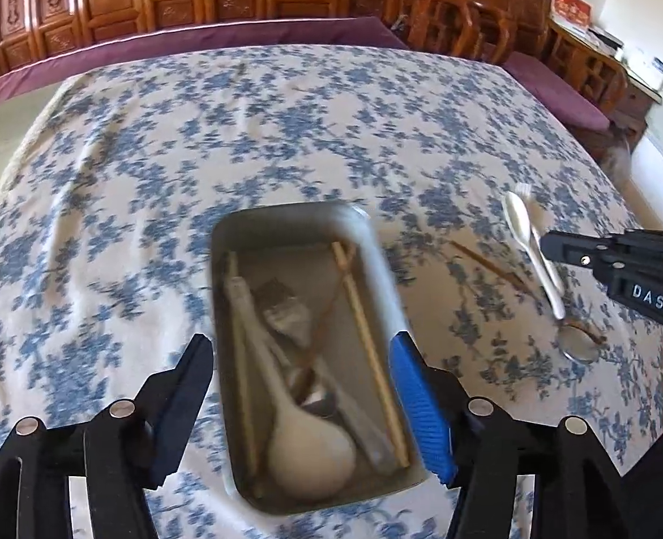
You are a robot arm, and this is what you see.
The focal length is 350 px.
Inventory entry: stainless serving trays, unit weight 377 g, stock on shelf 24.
Tell me how much more distant the floral tablecloth seen at (122, 218) is than the fork seen at (286, 313). Reply in plain English.
About 49 mm further away.
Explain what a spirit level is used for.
A spirit level is used to check whether a surface is perfectly horizontal or vertical.
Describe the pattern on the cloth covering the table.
The cloth has a blue floral pattern on a white background.
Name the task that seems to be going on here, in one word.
Sorting
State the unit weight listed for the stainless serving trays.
The listed unit weight is 377 g.
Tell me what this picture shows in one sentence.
A gripper with black jaws is held over a grey tray of utensils on a table with a blue and white floral cloth, with more utensils lying to the right.
